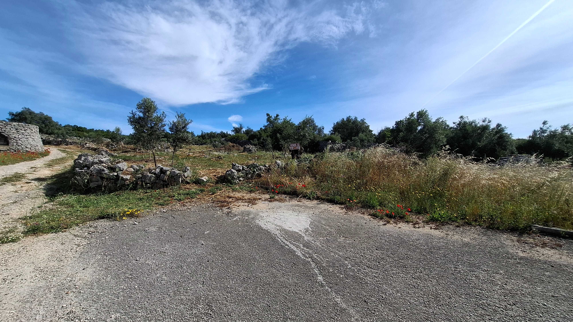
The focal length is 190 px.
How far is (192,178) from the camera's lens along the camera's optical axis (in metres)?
8.08

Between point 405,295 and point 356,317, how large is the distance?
684mm

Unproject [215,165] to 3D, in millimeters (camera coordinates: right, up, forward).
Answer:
(-4783, -305, 13102)

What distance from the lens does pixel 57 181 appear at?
329 inches

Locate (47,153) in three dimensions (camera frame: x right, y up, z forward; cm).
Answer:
(-2159, 64, 1750)

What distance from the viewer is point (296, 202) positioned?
5.96 m

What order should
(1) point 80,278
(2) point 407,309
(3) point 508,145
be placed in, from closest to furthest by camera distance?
(2) point 407,309, (1) point 80,278, (3) point 508,145

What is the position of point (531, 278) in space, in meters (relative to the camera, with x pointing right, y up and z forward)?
(3.00, -1.44, 2.38)

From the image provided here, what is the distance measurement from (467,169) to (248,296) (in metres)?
6.96

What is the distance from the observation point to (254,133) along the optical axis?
147 ft

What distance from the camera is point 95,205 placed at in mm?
5414

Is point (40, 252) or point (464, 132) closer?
point (40, 252)

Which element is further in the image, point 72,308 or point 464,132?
point 464,132

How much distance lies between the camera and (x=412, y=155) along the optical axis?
8141 millimetres

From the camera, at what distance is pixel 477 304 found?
2033 mm

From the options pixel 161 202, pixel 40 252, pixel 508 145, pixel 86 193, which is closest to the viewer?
pixel 40 252

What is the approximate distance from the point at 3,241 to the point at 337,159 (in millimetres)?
8695

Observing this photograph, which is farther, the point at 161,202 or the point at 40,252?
the point at 161,202

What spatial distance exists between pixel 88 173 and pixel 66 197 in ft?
3.37

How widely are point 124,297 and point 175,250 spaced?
985 millimetres

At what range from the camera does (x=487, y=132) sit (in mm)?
23672

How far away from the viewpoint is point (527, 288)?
7.27 ft

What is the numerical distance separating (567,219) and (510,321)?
12.4 ft
